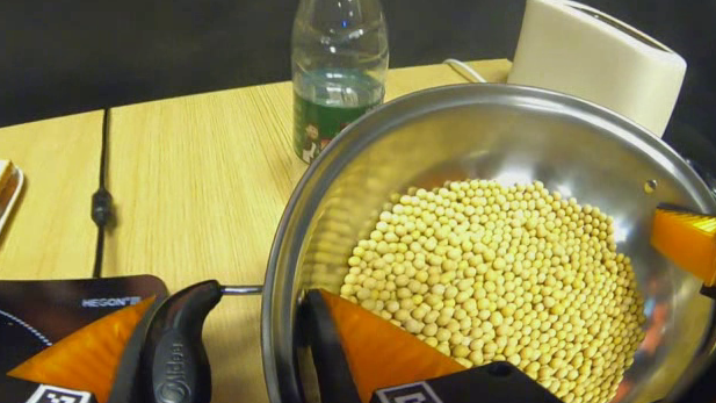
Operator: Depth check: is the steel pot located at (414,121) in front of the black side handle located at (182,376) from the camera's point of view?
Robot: no
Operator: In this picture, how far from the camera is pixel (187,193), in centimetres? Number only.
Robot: 29.1
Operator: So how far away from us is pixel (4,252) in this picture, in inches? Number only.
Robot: 7.8
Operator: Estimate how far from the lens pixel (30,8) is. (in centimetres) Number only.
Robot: 26.5
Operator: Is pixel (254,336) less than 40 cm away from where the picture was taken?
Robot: yes
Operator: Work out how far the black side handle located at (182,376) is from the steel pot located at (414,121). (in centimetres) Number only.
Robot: 17.1
